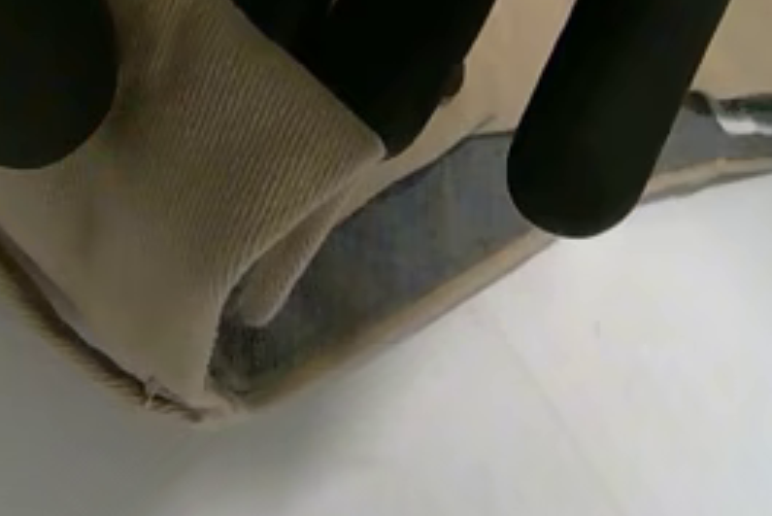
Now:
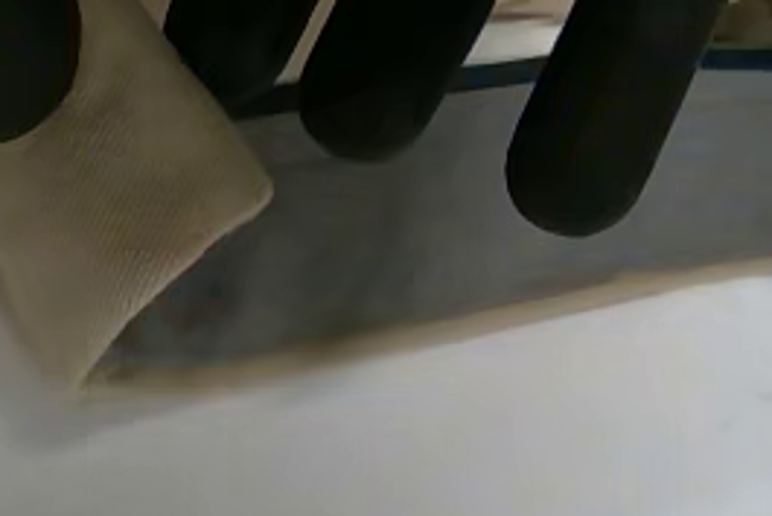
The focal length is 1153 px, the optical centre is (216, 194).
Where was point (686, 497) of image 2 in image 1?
out of view
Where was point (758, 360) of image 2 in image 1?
out of view
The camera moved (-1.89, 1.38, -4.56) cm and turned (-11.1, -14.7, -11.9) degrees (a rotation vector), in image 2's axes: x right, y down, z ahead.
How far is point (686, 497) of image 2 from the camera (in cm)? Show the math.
In image 1: out of view, so can't triangulate
Estimated depth ≈ 21.3 cm
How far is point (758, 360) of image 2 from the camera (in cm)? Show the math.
In image 1: out of view, so can't triangulate
Estimated depth ≈ 22.7 cm
